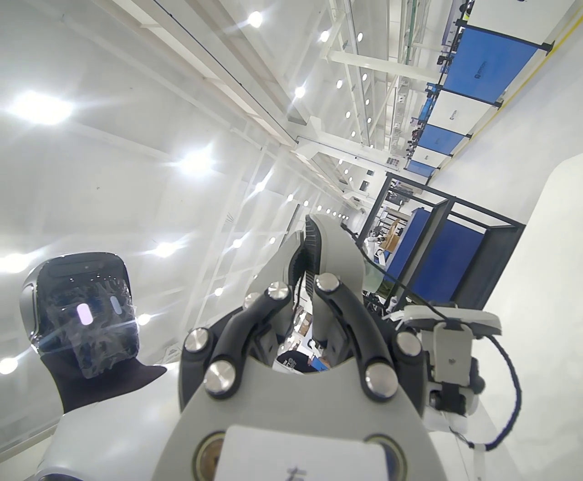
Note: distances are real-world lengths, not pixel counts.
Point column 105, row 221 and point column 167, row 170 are 1.20 meters apart.
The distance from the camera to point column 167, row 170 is 3.45 meters.
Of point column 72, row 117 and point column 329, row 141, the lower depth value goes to point column 72, row 117.
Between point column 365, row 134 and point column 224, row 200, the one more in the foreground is point column 224, row 200.
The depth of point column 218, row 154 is 4.05 meters.
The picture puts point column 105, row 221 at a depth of 3.08 meters.
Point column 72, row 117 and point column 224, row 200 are 2.56 meters apart.
